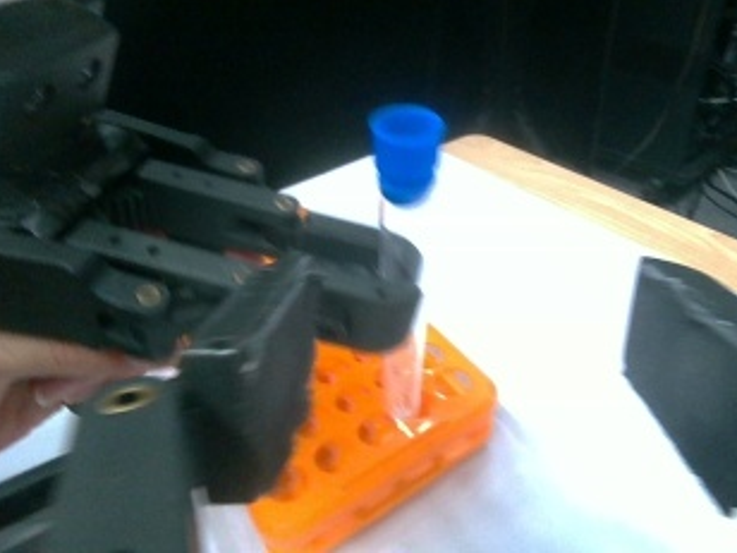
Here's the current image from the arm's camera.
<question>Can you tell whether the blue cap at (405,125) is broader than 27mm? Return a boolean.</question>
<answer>False</answer>
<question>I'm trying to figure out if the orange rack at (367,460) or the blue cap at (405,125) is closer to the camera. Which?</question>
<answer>The blue cap is closest.</answer>
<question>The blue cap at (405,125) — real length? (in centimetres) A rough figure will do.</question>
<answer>It's 2cm long.</answer>
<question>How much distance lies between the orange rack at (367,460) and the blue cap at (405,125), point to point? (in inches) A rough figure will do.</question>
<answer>Roughly 6in.</answer>
